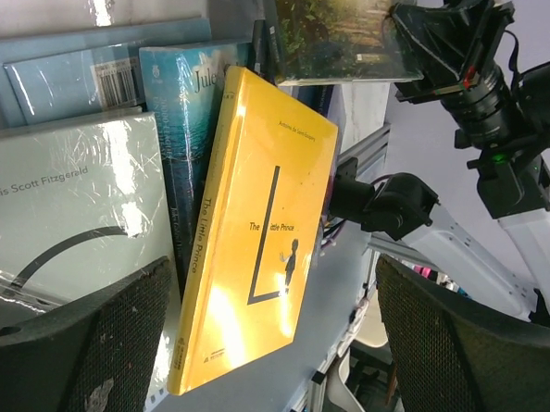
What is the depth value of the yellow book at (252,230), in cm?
Estimated at 26.3 centimeters.
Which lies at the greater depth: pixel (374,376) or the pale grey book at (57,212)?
Pixel (374,376) sits farther back.
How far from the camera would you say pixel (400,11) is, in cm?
I'd estimate 28.1 centimeters.
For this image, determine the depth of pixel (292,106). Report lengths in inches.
It's about 10.8 inches away.
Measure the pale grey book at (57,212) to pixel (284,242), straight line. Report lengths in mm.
I'd say 171 millimeters.
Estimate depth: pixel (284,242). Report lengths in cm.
Close to 30.4 centimeters.
